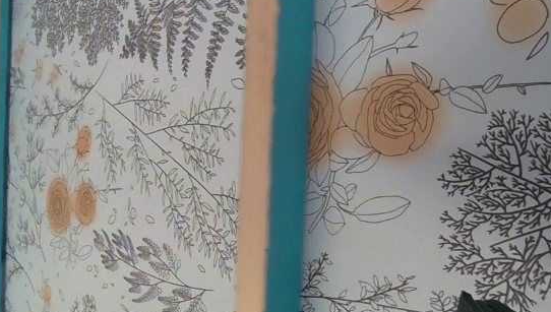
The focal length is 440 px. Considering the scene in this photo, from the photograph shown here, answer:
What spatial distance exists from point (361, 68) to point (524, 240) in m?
0.073

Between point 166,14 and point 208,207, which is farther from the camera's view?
point 166,14

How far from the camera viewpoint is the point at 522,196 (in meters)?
0.112

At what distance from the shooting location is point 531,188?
0.111m

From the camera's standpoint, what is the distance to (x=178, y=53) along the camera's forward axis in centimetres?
21.7

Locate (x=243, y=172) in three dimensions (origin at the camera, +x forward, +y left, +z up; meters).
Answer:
(0.167, 0.012, -0.006)

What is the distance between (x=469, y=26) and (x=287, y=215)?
8.5 cm

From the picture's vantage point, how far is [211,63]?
0.657 feet

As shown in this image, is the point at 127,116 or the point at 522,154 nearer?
the point at 522,154

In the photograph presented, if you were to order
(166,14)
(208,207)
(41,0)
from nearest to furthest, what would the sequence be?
1. (208,207)
2. (166,14)
3. (41,0)

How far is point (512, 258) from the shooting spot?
113mm

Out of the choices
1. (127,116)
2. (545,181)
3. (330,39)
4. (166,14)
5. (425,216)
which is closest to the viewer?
(545,181)

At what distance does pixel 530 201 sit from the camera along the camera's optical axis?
111 mm

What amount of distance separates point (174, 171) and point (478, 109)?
5.64 inches

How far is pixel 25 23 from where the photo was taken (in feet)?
1.168

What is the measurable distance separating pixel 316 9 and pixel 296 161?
56 millimetres

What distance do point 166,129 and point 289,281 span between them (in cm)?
10.5

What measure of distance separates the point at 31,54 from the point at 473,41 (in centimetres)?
33.3

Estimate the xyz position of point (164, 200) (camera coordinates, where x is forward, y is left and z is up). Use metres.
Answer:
(0.220, 0.056, -0.023)

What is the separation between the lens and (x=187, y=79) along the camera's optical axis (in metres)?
0.211

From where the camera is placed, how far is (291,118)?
0.160 metres

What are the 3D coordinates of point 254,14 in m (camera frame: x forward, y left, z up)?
(0.169, 0.008, 0.053)

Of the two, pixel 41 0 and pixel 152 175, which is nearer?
pixel 152 175
